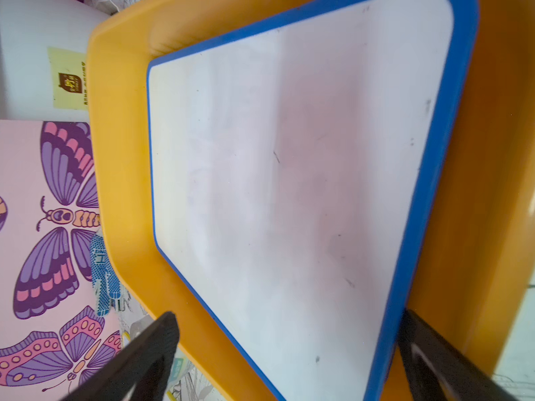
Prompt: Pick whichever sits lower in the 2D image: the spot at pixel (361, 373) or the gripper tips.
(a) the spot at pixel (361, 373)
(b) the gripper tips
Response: a

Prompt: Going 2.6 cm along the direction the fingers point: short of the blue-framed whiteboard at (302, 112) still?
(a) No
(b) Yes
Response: b

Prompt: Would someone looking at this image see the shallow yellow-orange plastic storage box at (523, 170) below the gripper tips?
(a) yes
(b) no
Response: b

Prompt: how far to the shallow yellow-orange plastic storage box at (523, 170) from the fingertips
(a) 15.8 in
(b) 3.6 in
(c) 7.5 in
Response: b

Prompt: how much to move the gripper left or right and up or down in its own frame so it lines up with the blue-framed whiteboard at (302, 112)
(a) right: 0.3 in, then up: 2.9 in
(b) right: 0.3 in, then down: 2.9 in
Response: a

